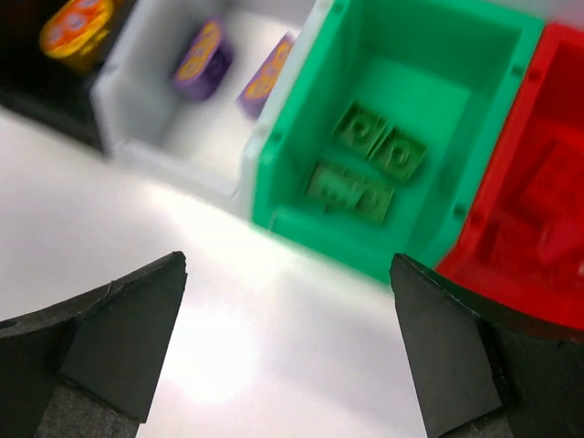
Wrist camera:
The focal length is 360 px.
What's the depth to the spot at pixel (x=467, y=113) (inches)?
10.2 in.
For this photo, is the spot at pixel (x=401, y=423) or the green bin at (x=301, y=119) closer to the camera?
The green bin at (x=301, y=119).
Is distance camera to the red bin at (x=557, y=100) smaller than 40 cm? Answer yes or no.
Yes.
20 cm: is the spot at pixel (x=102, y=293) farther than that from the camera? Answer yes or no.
No.
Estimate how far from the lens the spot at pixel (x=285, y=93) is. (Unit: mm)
216 mm.
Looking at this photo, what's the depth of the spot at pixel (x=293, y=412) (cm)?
26.9 cm.
